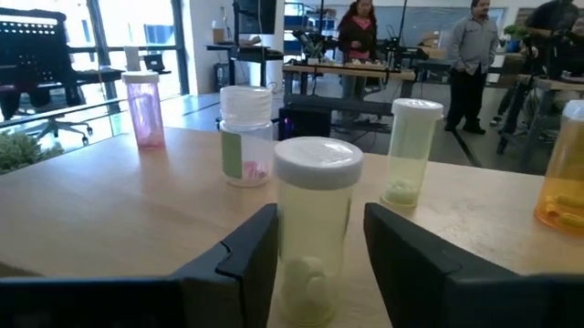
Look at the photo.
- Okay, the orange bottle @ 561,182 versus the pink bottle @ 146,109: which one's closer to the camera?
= orange bottle
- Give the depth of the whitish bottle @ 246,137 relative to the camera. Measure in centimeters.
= 18.2
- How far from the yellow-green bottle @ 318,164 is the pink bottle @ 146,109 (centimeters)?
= 21.5
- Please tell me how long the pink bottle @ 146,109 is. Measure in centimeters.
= 6.2
